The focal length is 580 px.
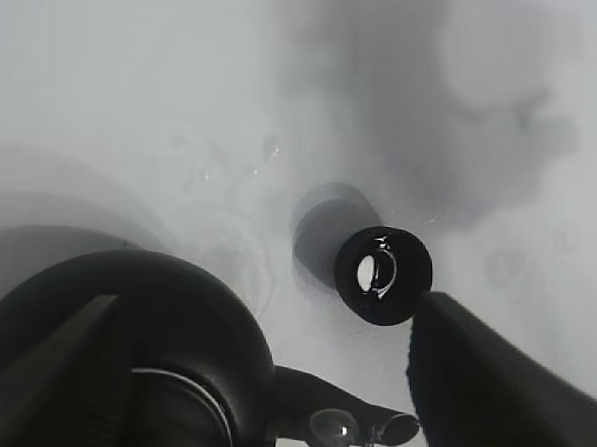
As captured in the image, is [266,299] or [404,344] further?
[266,299]

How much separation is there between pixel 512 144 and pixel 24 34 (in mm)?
286

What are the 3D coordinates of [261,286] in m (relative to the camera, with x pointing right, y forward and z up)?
(-0.020, 0.324, -0.035)

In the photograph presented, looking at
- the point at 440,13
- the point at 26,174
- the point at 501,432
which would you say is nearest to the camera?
the point at 501,432

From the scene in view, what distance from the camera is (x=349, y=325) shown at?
347mm

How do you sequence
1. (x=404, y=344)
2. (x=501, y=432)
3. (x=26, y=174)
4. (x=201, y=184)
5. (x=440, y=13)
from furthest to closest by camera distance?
(x=440, y=13) > (x=201, y=184) > (x=26, y=174) > (x=404, y=344) > (x=501, y=432)

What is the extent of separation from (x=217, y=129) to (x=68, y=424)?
0.773ft

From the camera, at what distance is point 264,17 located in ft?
0.992

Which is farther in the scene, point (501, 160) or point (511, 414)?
point (501, 160)

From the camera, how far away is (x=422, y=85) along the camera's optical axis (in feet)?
1.124

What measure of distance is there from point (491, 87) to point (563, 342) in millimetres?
178

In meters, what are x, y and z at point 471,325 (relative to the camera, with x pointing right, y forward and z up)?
(0.030, 0.104, -0.017)

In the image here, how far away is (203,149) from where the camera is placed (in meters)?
0.301

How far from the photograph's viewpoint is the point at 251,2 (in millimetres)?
299

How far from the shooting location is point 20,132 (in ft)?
0.880

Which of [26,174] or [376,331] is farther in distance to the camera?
[376,331]

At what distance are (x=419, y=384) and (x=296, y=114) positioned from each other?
22.7 cm

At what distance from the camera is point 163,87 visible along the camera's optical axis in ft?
0.947

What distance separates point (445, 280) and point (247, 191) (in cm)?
13.9

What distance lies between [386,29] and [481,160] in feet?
0.331

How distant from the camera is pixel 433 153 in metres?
0.352

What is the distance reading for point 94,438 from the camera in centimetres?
8.9

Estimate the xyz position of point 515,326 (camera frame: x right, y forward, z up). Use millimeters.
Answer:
(139, 390, -65)
